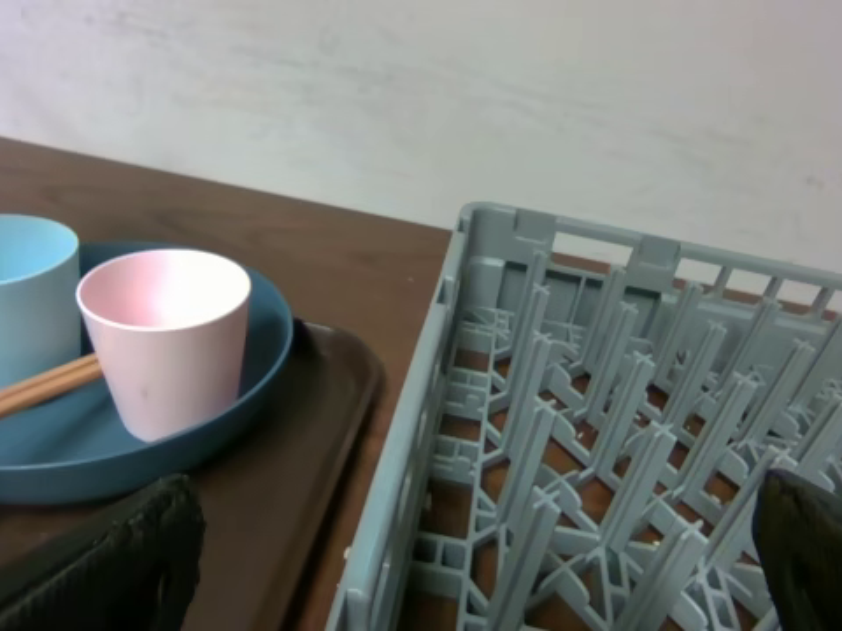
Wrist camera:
In photo terms, if a rope tied to the dark-blue plate at pixel [46, 467] is pulled rightwards, does the dark-blue plate at pixel [46, 467] move toward the centre or away from the centre?
(1) away from the centre
(2) toward the centre
2
Would the centre of the photo get closer to the dark-blue plate at pixel [46, 467] if the dark-blue plate at pixel [46, 467] were nudged slightly rightward?
(1) yes
(2) no
1
